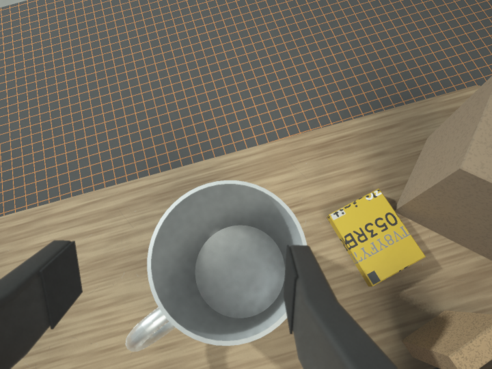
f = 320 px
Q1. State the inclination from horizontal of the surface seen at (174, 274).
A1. 88°

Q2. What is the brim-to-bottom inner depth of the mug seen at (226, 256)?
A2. 95 millimeters

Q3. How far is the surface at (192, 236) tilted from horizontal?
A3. 86°

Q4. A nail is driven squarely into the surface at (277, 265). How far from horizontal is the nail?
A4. 90°

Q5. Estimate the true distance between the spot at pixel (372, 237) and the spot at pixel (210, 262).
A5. 132 millimeters

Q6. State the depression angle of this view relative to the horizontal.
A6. 71°

